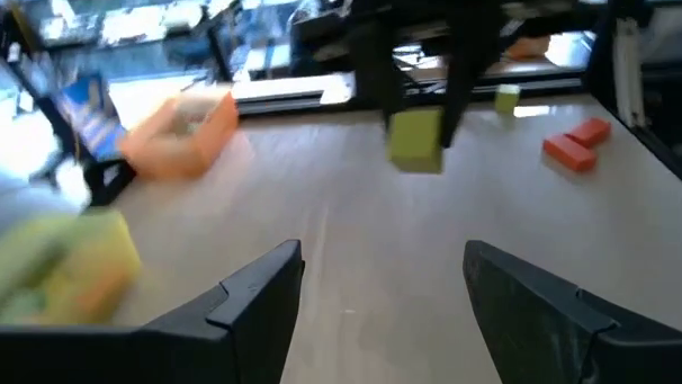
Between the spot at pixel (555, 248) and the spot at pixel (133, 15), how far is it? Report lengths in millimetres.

2529 millimetres

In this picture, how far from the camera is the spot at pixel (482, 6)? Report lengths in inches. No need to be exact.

9 inches

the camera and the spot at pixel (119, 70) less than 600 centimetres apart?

yes

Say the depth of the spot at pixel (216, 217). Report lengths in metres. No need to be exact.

0.46 metres

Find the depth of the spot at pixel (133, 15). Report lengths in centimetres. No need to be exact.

213 centimetres

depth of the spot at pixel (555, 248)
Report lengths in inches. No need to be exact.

14 inches

